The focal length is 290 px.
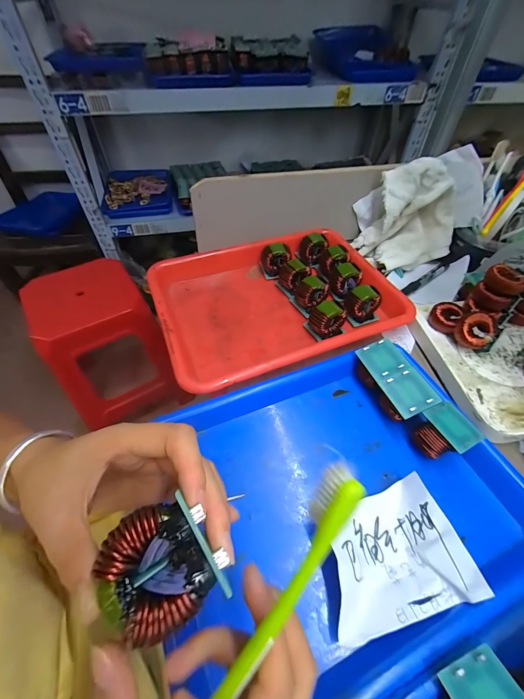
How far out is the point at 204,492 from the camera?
0.136m

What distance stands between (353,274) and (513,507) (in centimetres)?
32.6

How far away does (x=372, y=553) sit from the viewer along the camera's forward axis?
0.840ft

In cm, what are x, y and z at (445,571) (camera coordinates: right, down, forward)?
(14.6, 17.7, 23.2)

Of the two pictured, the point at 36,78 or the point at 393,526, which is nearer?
the point at 393,526

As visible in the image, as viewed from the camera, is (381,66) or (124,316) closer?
(124,316)

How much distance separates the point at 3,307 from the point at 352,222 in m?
1.927

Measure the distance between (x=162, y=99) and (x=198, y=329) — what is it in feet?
2.784

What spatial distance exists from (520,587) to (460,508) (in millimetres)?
66

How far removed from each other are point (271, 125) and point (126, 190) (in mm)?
634

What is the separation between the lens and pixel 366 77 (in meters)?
1.011

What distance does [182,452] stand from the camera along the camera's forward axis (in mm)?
144

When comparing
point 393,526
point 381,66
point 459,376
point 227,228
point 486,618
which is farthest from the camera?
point 381,66

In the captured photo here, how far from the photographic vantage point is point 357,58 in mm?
1016

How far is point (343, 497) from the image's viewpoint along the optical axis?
4.41 inches

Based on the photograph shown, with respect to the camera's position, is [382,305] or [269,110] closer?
[382,305]

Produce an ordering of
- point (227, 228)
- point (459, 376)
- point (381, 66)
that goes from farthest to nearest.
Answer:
point (381, 66) > point (227, 228) > point (459, 376)

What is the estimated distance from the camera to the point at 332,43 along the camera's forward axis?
1.072m

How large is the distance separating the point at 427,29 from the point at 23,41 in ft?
4.387

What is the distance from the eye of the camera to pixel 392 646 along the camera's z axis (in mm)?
207

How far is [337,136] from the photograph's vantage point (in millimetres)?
1281

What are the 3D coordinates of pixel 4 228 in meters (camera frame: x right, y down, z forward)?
(-0.983, -0.461, 1.110)

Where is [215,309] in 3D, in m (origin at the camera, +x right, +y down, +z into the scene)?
(-0.071, -0.062, 0.446)
